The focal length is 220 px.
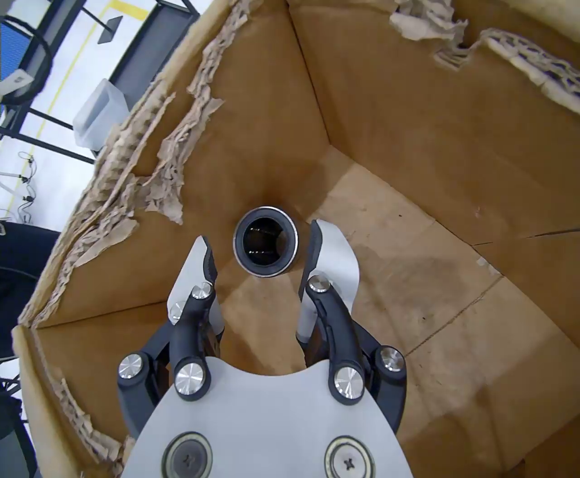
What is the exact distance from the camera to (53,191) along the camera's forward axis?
70.18 inches

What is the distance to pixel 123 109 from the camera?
85.0 centimetres

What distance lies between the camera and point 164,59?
82.2cm

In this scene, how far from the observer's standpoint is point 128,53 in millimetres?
892

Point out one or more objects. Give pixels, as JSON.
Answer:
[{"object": "black metal ring", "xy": [265, 246]}, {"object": "box walls", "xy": [408, 112]}]

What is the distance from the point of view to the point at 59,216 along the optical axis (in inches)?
67.10

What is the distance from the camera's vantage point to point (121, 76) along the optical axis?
893 millimetres
